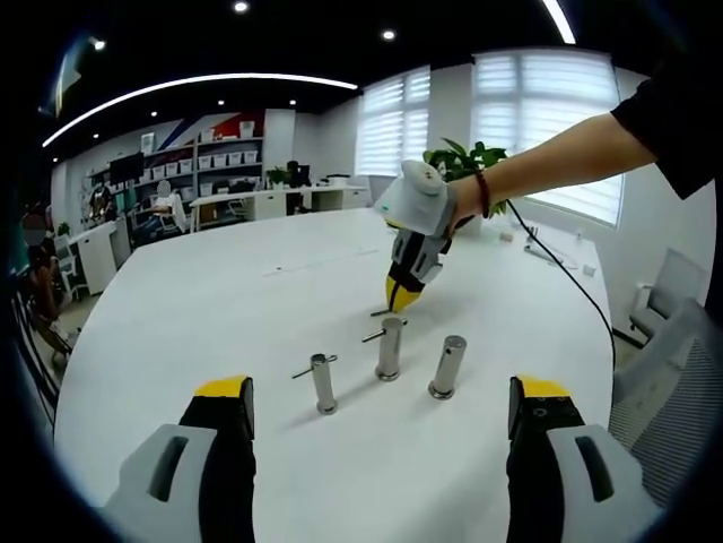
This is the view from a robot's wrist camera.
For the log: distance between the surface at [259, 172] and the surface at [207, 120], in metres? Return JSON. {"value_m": 1.835}
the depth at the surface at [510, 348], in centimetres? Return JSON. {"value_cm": 27.0}
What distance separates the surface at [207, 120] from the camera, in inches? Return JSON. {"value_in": 129.7}
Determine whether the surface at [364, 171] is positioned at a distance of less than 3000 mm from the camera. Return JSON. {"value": false}
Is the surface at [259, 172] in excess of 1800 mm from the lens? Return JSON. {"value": true}
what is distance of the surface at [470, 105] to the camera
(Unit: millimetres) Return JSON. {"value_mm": 2164}
